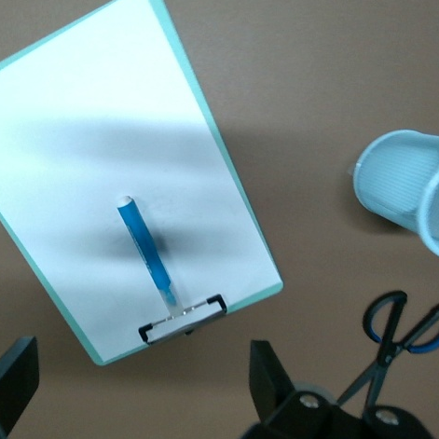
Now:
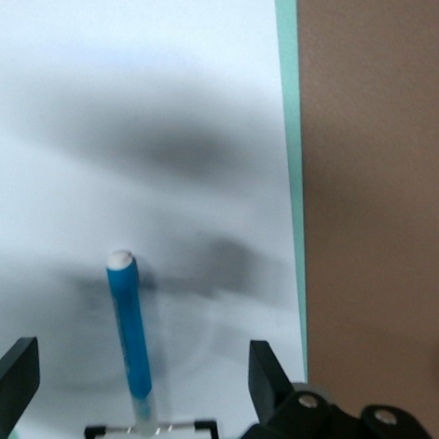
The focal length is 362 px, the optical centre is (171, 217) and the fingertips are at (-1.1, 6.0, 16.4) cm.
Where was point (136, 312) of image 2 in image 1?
[144, 231]
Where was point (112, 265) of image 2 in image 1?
[119, 205]
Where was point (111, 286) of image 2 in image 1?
[123, 219]
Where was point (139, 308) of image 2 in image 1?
[146, 228]
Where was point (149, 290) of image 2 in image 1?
[148, 216]
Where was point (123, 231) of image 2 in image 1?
[121, 185]
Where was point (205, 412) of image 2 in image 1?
[212, 290]
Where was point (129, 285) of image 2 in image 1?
[134, 214]
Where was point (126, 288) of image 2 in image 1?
[133, 216]
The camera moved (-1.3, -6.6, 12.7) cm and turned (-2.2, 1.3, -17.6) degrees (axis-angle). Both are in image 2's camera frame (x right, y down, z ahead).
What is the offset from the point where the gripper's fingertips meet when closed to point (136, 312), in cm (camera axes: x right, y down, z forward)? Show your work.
Same point in image 1: (144, 231)
Lens distortion: small
Without the rotation = (144, 231) rotated by (2.2, -1.3, 17.6) degrees = (135, 207)
Disparity in y = 207 - 312 = -105 px
Pixels from centre = 207 - 217 = -10 px
Depth = (focal length * move down - pixels from centre * move ahead) / disparity = (362 * (-6.6) - (-10) * 12.7) / (-105) = (-2389.2 - (-127)) / (-105) = -2262.2 / (-105) = 21.5 cm
Right of the camera = (x - centre x) * depth / focal length = (136 - 171) * 21.5 / 362 = -2.1 cm
Down from the camera = (y - centre y) * depth / focal length = (312 - 217) * 21.5 / 362 = 5.6 cm
Offset = (right, down, depth) - fingertips = (-2.1, 5.6, 21.5) - (-1.1, 6.0, 16.4) = (-1.0, -0.4, 5.1) cm
Is that point where the fingertips would close? no
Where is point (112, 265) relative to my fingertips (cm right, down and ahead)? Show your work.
Same point in image 1: (119, 205)
Lens distortion: small
Without the rotation = (119, 205) rotated by (2.2, -1.3, 17.6) degrees = (119, 175)
Disparity in y = 175 - 265 = -90 px
Pixels from centre = 175 - 217 = -42 px
Depth = (focal length * move down - pixels from centre * move ahead) / disparity = (362 * (-6.6) - (-42) * 12.7) / (-90) = (-2389.2 - (-533.4)) / (-90) = -1855.8 / (-90) = 20.6 cm
Right of the camera = (x - centre x) * depth / focal length = (112 - 171) * 20.6 / 362 = -3.4 cm
Down from the camera = (y - centre y) * depth / focal length = (265 - 217) * 20.6 / 362 = 2.7 cm
Offset = (right, down, depth) - fingertips = (-3.4, 2.7, 20.6) - (-1.1, 6.0, 16.4) = (-2.3, -3.3, 4.2) cm
Is that point where the fingertips would close? no
